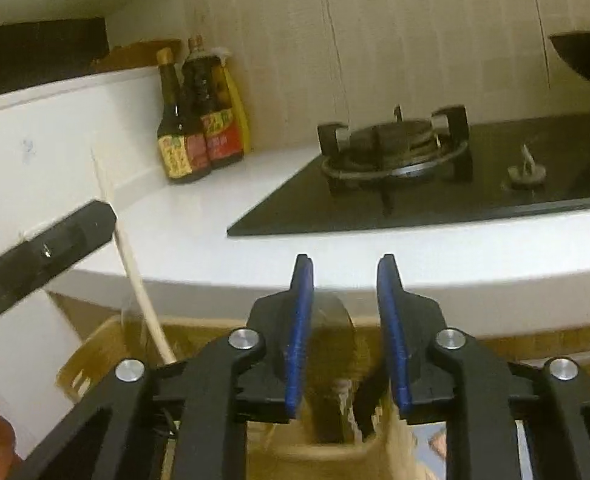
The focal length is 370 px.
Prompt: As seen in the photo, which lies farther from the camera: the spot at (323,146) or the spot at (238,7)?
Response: The spot at (238,7).

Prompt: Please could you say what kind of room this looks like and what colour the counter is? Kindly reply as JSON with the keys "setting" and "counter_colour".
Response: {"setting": "kitchen", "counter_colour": "white"}

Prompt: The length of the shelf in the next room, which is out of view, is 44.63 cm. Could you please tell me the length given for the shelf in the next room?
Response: 44.63 cm

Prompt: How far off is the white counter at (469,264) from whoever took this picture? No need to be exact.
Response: Around 24 cm.

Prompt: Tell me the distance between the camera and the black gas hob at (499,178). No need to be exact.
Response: Around 34 cm.

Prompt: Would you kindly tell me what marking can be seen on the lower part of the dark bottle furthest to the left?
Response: A yellow label with dark markings

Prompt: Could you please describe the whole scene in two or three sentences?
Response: The photo shows a kitchen-like scene with a white counter, a black hob and a group of dark bottles standing towards the back left. In the foreground, black gripper parts with blue strips reach over a tan, open drawer or container that holds some utensils. A pale, thin stick leans up out of it on the left.

